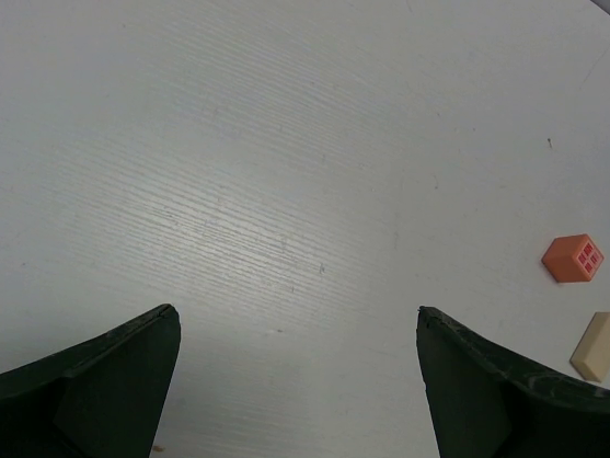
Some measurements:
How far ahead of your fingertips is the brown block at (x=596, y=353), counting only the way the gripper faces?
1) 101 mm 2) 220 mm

1) 101 mm

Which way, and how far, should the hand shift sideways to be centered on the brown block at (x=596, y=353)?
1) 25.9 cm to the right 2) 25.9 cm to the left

1) 25.9 cm to the right

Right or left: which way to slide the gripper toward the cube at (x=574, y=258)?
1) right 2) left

1) right

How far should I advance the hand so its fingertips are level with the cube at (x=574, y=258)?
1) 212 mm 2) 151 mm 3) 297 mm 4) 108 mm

2) 151 mm

